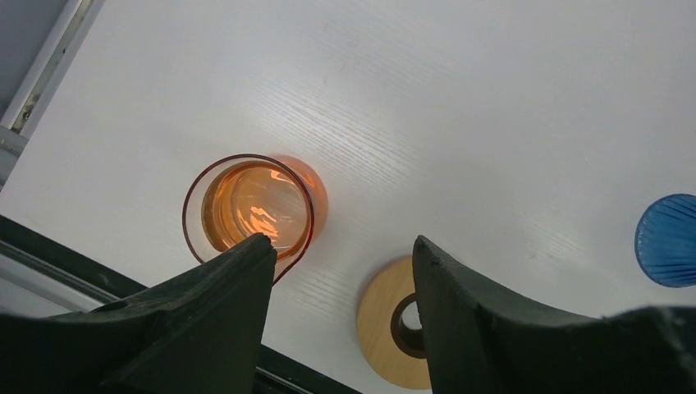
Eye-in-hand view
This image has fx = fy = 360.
- Which is closest to the gripper fingers — the blue ribbed cone at x=666, y=231 or the round wooden disc at x=402, y=368?
- Of the blue ribbed cone at x=666, y=231 and the round wooden disc at x=402, y=368, the one closer to the gripper's fingertips is the round wooden disc.
